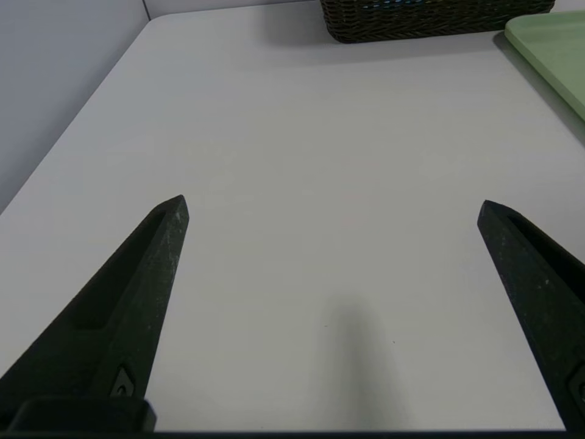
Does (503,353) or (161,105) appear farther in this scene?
(161,105)

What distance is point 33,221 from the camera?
275mm

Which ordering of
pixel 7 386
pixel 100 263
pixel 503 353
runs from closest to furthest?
pixel 7 386, pixel 503 353, pixel 100 263

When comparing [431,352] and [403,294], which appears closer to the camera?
[431,352]

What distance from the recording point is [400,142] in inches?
11.57

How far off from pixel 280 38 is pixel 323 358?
1.304 ft

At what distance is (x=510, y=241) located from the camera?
10.3cm

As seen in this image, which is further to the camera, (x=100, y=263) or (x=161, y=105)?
(x=161, y=105)

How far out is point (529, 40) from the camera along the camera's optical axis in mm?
390

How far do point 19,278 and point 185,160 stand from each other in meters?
0.134

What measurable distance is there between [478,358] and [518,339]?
22 mm

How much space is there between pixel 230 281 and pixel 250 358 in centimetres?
4.8

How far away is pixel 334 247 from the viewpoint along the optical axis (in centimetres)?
22.9

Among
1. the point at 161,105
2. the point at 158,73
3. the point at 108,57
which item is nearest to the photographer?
the point at 161,105

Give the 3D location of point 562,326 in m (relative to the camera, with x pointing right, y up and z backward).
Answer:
(0.058, -0.023, -0.082)

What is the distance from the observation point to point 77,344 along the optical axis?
7.1cm

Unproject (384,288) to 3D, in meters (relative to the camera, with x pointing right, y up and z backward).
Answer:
(0.049, -0.036, -0.205)

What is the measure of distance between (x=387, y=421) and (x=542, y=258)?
0.102 m

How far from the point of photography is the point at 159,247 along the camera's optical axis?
99mm

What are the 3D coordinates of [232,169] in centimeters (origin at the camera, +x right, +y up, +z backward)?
(-4.4, 3.7, -29.3)

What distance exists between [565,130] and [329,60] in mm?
230

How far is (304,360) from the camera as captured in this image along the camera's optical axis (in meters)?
0.182

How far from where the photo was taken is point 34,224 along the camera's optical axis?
0.894 feet
